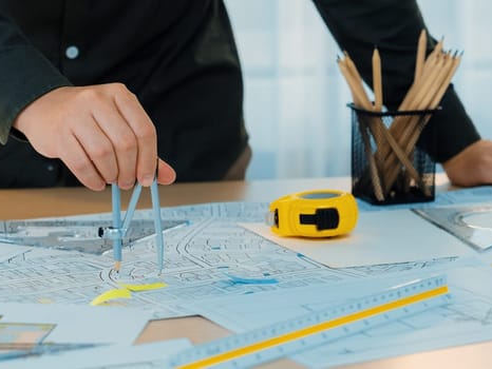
Longest side of the yellow tape measure — how long?
roughly 0.08 m
how wide would u say the black mesh pencil holder is
roughly 0.09 m
Please compute the straight-line distance between the black mesh pencil holder at 391,157 and the yellow tape measure at 314,214.
roughly 0.22 m
